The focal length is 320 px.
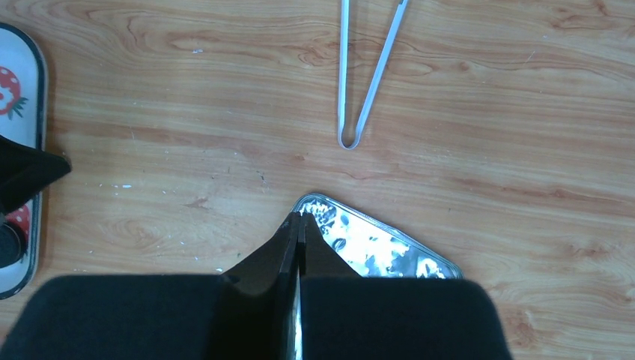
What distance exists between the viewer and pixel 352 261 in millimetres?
327

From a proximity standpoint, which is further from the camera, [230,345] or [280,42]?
[280,42]

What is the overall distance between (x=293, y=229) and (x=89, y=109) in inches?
11.97

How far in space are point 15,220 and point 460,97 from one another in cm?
45.7

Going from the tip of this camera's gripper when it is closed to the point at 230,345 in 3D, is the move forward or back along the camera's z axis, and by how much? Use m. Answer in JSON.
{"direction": "back", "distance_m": 0.111}

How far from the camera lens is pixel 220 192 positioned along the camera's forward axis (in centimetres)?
32.2

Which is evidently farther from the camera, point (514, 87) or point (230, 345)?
point (514, 87)

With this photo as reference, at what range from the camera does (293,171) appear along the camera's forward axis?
32.0 cm

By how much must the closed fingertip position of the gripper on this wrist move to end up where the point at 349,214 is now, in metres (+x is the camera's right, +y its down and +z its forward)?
(0.041, 0.017, 0.173)

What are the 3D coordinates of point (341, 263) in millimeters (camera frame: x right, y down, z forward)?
(7, 23, 87)

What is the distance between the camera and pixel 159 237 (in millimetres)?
326

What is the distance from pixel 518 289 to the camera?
32.9 cm

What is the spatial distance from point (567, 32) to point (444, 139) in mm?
156

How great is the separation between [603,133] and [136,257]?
48.6 cm

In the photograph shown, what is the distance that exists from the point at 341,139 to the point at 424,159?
8.6cm

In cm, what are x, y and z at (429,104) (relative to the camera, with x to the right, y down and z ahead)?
(11.3, -7.2, 31.5)

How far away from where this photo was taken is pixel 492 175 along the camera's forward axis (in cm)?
32.0

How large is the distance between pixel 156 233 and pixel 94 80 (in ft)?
0.532

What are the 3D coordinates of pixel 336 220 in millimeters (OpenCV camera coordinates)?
(22, 43, 323)

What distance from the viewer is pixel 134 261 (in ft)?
1.069

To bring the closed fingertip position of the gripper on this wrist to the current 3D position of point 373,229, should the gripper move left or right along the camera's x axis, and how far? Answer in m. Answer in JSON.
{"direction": "right", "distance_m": 0.065}

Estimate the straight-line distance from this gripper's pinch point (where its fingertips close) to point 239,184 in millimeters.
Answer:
186

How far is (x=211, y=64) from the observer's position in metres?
0.312

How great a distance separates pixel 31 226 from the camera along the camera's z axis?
12.57 inches

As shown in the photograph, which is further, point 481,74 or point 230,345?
point 481,74
